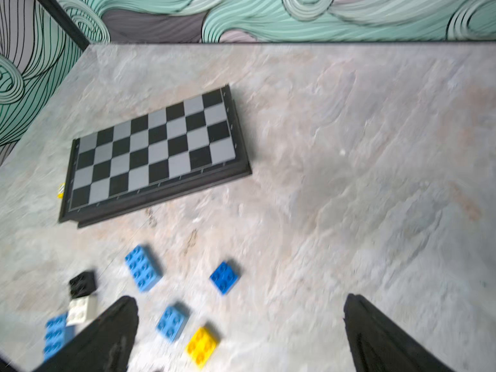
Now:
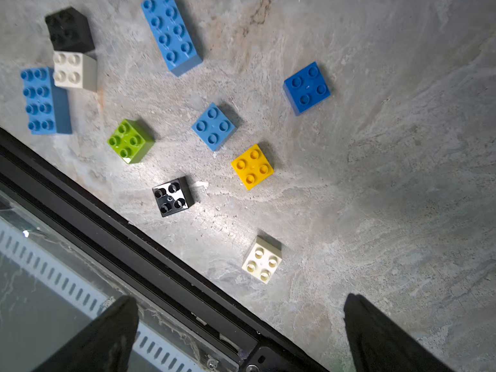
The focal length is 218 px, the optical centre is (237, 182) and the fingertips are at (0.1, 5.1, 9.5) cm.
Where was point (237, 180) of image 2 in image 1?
[195, 362]
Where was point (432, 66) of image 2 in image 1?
[295, 238]
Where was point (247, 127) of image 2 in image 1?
[195, 313]
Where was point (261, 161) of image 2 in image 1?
[204, 340]
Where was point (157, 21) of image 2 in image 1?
[133, 264]
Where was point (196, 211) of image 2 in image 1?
out of view
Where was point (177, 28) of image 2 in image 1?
[144, 265]
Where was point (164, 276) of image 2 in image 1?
out of view
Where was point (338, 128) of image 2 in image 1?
[255, 295]
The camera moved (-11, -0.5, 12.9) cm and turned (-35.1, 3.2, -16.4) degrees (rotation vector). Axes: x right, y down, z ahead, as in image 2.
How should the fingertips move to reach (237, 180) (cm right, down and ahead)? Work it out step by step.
Match in image 1: (195, 362)
Lens distortion: small
Without the rotation = (195, 362) rotated by (35.1, -3.2, 16.4) degrees = (170, 186)
Disparity in x = 170 − 237 = -67 px
Pixels from centre = 170 − 237 = -67 px
Depth = (focal length × move right − pixels from centre × move ahead) / disparity = (218 × (-11) − (-67) × 12.9) / (-67) = (-2398 − (-864.3)) / (-67) = -1533.7 / (-67) = 22.9 cm
Right of the camera = (x − centre x) × depth / focal length = (237 − 237) × 22.9 / 218 = 0.0 cm
Down from the camera = (y − centre y) × depth / focal length = (180 − 182) × 22.9 / 218 = -0.2 cm
Offset = (right, down, depth) − fingertips = (0.0, -0.2, 22.9) − (0.1, 5.1, 9.5) = (-0.1, -5.3, 13.4) cm
Between the fingers? no
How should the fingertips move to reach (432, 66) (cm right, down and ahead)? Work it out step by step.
Match in image 1: (295, 238)
Lens distortion: small
Without the rotation = (295, 238) rotated by (35.1, -3.2, 16.4) degrees = (284, 115)
Disparity in x = 284 − 432 = -148 px
Pixels from centre = 284 − 237 = 47 px
Depth = (focal length × move right − pixels from centre × move ahead) / disparity = (218 × (-11) − 47 × 12.9) / (-148) = (-2398 − 606.3) / (-148) = -3004.3 / (-148) = 20.3 cm
Right of the camera ≈ 18.3 cm
Down from the camera ≈ -10.2 cm
Offset = (right, down, depth) − fingertips = (18.3, -10.2, 20.3) − (0.1, 5.1, 9.5) = (18.2, -15.3, 10.8) cm
Between the fingers? no
